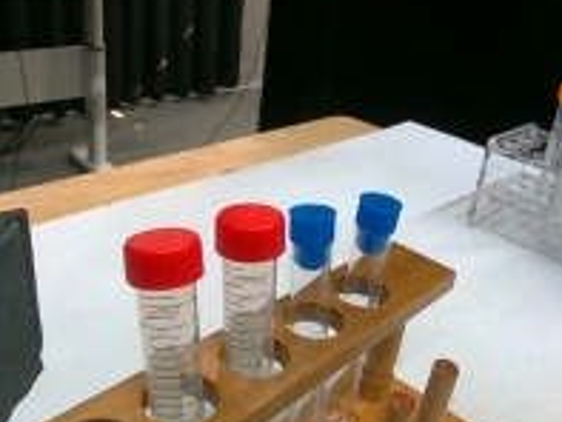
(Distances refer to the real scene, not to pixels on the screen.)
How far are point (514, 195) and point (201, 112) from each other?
7.265ft

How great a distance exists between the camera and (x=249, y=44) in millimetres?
2864

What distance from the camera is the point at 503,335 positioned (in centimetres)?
37.4

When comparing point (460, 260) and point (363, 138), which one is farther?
point (363, 138)

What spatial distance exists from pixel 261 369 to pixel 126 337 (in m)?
0.157

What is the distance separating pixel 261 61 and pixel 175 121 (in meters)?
0.665

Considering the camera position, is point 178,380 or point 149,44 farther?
point 149,44

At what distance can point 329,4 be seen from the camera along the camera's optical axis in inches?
60.20

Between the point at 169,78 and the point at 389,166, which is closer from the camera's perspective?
the point at 389,166

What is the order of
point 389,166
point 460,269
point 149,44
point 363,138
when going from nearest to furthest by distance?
point 460,269, point 389,166, point 363,138, point 149,44

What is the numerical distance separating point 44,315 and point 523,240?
0.347 metres

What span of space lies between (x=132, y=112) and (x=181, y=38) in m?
0.365

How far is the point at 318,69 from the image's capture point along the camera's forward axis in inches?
63.94

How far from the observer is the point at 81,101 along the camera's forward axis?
2352 millimetres

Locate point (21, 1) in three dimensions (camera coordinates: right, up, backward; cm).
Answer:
(-82.6, 66.8, -195.8)

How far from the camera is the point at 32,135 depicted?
2.142 metres

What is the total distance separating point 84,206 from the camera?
1.656 feet

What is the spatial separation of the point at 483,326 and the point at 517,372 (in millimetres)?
42

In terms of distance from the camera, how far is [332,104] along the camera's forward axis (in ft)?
5.375

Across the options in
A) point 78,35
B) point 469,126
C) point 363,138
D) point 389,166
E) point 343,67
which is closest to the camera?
point 389,166

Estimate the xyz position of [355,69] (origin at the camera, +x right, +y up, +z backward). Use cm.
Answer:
(18.7, 35.6, -156.2)

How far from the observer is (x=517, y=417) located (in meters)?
0.311

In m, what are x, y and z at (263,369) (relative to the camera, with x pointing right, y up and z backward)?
(-0.005, -0.051, -0.198)
